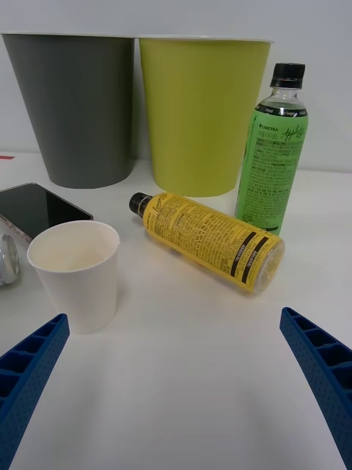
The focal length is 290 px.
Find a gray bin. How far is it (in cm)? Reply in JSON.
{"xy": [78, 105], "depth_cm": 42.2}
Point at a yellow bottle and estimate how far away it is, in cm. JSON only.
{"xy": [251, 258], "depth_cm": 27.4}
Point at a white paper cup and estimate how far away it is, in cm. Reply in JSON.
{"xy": [81, 289], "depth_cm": 22.1}
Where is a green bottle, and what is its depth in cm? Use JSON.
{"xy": [276, 133], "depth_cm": 29.8}
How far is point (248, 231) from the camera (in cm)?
28.8
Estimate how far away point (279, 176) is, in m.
0.323
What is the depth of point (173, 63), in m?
0.374
